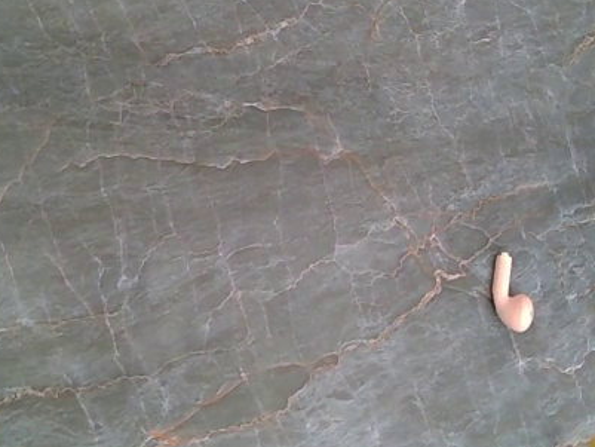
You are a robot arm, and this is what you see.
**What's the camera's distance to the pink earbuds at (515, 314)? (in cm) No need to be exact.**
24

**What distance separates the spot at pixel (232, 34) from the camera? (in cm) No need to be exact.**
22

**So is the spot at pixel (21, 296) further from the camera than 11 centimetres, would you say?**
Yep

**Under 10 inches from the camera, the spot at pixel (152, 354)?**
Yep

